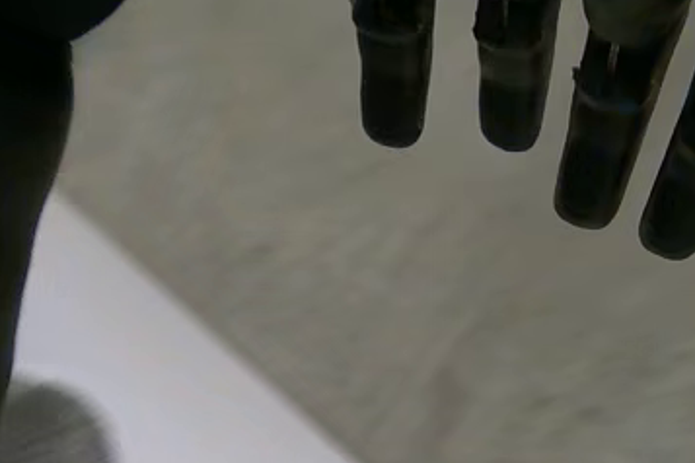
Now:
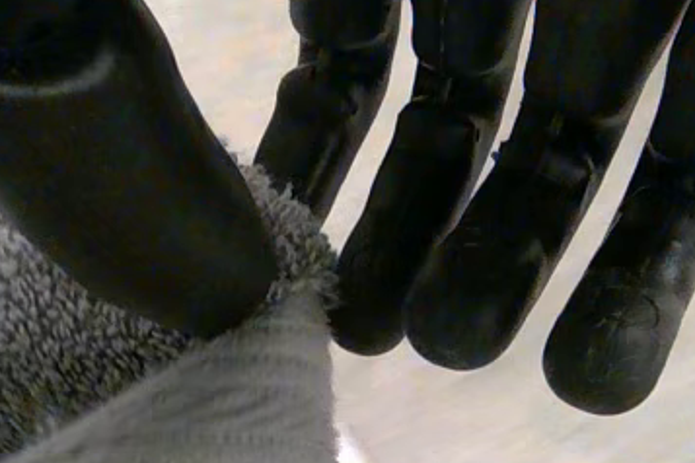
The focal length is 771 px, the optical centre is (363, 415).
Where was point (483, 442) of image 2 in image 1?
out of view
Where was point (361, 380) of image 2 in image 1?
[433, 456]
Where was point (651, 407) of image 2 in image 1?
out of view
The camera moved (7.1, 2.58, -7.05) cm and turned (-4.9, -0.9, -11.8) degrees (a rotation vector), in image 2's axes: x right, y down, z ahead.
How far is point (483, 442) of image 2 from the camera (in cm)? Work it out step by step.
In image 1: out of view, so can't triangulate
Depth by eye: about 68.4 cm
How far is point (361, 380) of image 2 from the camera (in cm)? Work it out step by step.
In image 1: (433, 456)
Lens distortion: small
With the camera's turn undone = (433, 456) rotated by (4.9, 0.9, 11.8) degrees = (442, 405)
Disparity in x = 442 - 361 = 81 px
Pixels from centre = 442 - 363 = 79 px
Depth = (focal length * move right - pixels from centre * move ahead) / disparity = (771 * 7.1 - 79 * (-7.05)) / 81 = (5474.1 - (-556.95)) / 81 = 6031.05 / 81 = 74.5 cm
